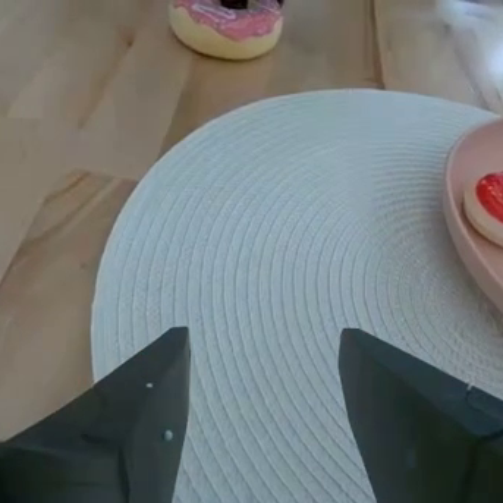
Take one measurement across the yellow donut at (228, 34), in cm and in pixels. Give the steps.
Real size ≈ 7.6 cm
Edge pixels: (173, 30), (280, 30)
Size in pixels = 280 - 173 = 107 px
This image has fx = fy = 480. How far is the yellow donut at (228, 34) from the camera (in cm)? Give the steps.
Depth = focal length · real size / size in pixels = 480 · 7.6 / 107 = 34.1 cm
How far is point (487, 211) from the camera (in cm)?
23.8
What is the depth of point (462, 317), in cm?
22.0
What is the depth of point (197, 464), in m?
0.16
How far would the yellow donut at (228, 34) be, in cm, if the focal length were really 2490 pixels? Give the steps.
Depth = focal length · real size / size in pixels = 2490 · 7.6 / 107 = 176.9 cm
